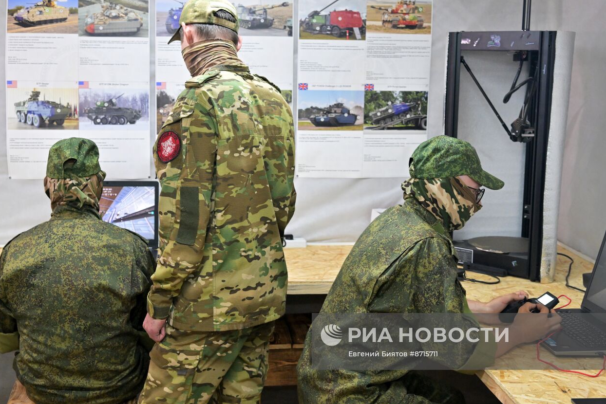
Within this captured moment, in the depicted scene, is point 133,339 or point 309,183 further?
point 309,183

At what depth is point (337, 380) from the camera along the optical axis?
5.71 feet

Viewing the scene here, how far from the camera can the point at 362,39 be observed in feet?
9.82

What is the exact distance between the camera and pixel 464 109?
2.75 meters

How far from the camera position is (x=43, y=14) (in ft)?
9.36

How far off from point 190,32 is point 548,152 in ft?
4.77

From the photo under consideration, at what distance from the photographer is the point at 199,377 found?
6.20 feet

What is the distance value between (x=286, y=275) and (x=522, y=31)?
1378 millimetres

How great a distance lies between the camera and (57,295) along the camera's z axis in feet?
6.49

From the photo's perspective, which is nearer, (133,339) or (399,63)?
(133,339)

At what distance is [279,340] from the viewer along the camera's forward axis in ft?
9.05

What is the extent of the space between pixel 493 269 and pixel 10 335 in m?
1.85

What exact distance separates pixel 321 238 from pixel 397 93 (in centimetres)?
80

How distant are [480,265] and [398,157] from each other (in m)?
0.71

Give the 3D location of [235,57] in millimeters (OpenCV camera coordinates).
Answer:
(-207, -444, 1942)

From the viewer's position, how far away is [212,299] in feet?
5.96

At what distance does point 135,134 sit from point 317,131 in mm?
856

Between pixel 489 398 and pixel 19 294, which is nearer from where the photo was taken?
pixel 19 294

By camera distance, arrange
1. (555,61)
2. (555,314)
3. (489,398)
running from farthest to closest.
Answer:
(489,398)
(555,61)
(555,314)

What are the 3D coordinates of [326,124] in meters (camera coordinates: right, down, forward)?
(0.11, -0.37, 3.04)

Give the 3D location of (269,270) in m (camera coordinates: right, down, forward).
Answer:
(-0.10, 0.21, 1.91)

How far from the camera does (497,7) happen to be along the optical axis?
3.01 m

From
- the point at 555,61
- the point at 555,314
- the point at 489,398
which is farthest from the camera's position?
the point at 489,398
